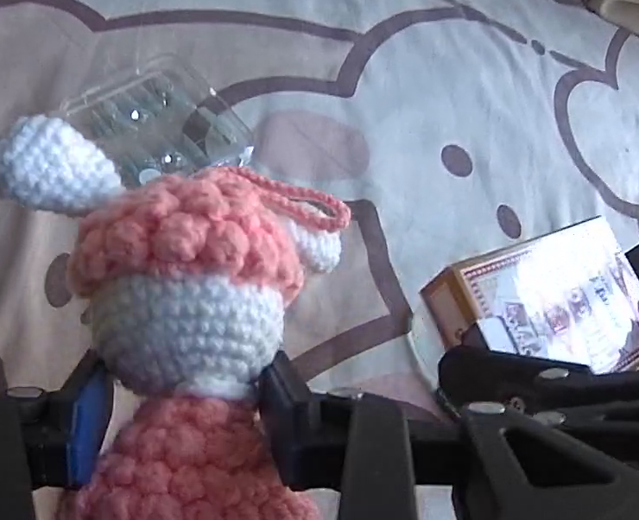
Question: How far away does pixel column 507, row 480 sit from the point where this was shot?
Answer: 8.1cm.

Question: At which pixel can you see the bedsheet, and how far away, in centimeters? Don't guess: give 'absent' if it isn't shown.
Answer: column 448, row 35, 40.1cm

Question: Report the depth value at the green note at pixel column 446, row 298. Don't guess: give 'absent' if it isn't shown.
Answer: absent

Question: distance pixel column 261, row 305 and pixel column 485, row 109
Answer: 28.9cm.

